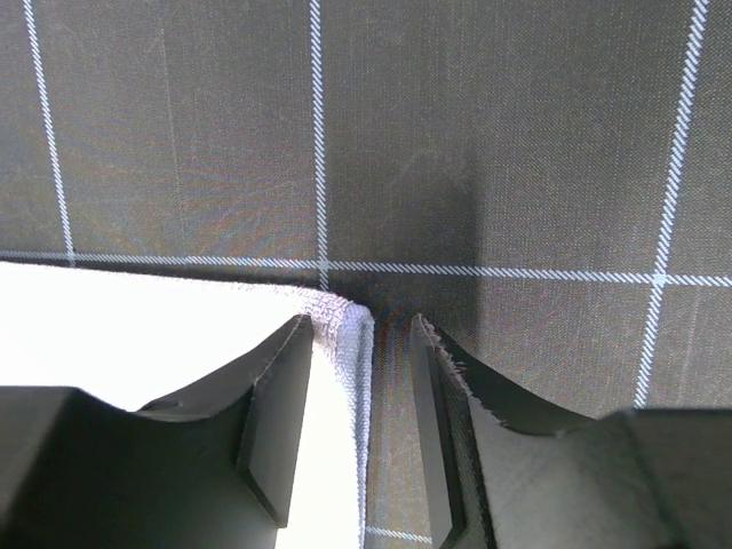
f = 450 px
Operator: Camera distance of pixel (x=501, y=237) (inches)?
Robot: About 5.5 in.
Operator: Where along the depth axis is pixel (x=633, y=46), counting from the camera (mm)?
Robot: About 119 mm.
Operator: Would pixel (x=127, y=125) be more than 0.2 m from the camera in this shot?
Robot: No.
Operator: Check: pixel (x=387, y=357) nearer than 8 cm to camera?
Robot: No.
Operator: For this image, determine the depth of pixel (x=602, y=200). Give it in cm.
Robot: About 13.0 cm.
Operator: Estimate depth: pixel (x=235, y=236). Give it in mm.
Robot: About 161 mm.
